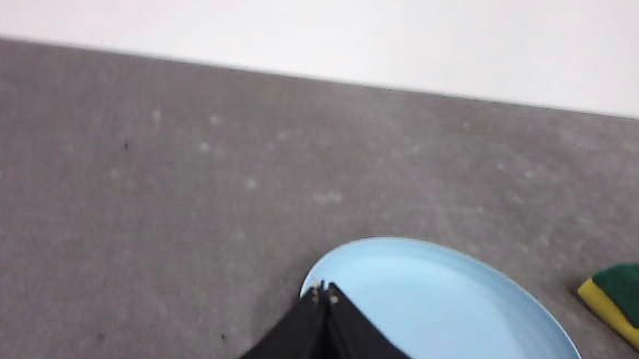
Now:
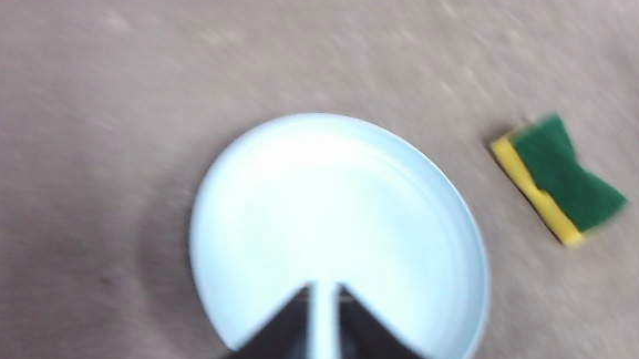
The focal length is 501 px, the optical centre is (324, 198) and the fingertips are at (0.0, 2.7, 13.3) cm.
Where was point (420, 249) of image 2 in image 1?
[514, 358]
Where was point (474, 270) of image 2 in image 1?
out of view
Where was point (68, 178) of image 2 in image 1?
[206, 266]
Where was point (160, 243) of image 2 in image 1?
[270, 318]
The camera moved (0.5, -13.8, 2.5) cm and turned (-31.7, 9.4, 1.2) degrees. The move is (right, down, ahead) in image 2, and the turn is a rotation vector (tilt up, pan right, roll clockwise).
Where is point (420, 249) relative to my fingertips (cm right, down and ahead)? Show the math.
In image 1: (514, 358)
Lens distortion: small
Corrected for the turn = (514, 358) rotated by (31.7, -9.4, -1.2) degrees = (421, 69)
Disparity in y = 69 - 249 = -180 px
Pixels from centre = 69 - 198 = -129 px
Depth = (focal length · move down - pixels from centre · move ahead) / disparity = (501 · (-13.8) - (-129) · 2.5) / (-180) = (-6913.8 - (-322.5)) / (-180) = -6591.3 / (-180) = 36.6 cm
Right of the camera = (x - centre x) · depth / focal length = (420 - 324) · 36.6 / 501 = 7.0 cm
Down from the camera = (y - centre y) · depth / focal length = (249 - 198) · 36.6 / 501 = 3.7 cm
Offset = (right, down, depth) - fingertips = (7.0, 3.7, 36.6) - (0.0, 2.7, 13.3) = (7.0, 1.0, 23.3) cm
Between the fingers? no
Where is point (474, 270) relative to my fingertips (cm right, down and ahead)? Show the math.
In image 1: out of view, so can't triangulate
Depth by eye ≈ 35.4 cm
Right of the camera = (x - centre x) · depth / focal length = (474 - 324) · 35.4 / 501 = 10.6 cm
Down from the camera = (y - centre y) · depth / focal length = (270 - 198) · 35.4 / 501 = 5.1 cm
Offset = (right, down, depth) - fingertips = (10.6, 5.1, 35.4) - (0.0, 2.7, 13.3) = (10.6, 2.4, 22.1) cm
Between the fingers? no
